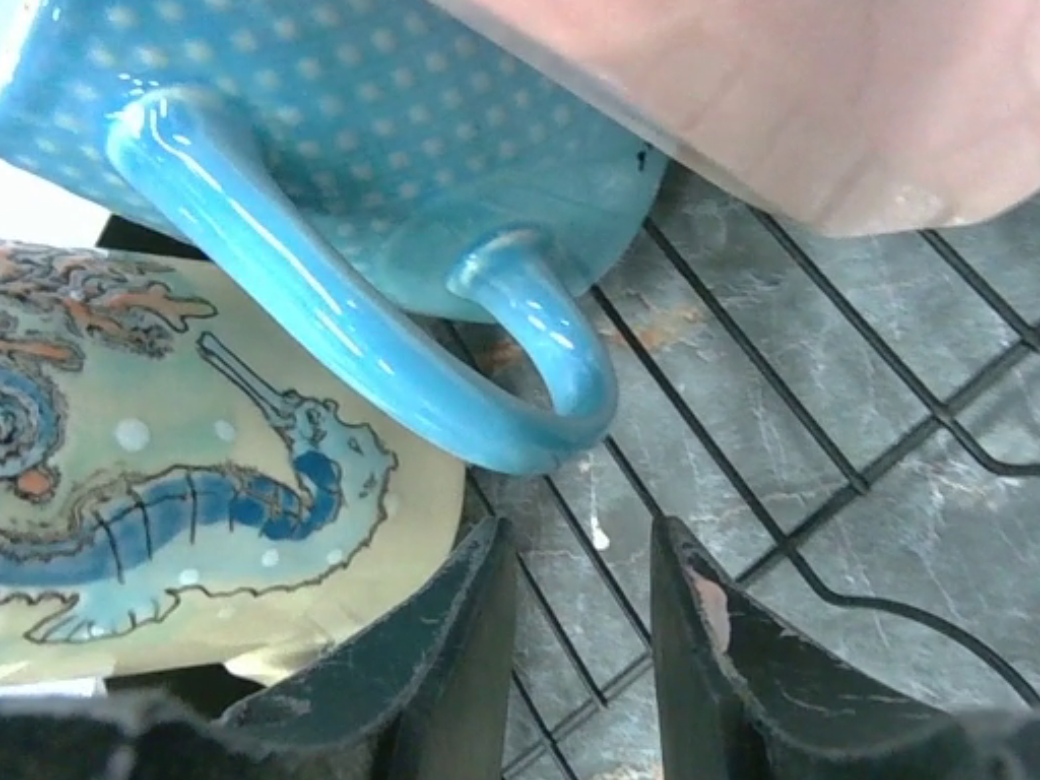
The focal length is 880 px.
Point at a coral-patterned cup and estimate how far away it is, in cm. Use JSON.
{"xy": [57, 484], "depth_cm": 13.4}
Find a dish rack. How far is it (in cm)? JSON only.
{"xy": [1038, 439], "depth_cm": 15.5}
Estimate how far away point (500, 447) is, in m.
0.127
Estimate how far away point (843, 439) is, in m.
0.176
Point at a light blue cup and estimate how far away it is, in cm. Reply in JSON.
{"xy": [230, 84], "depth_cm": 10.8}
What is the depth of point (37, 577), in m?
0.134
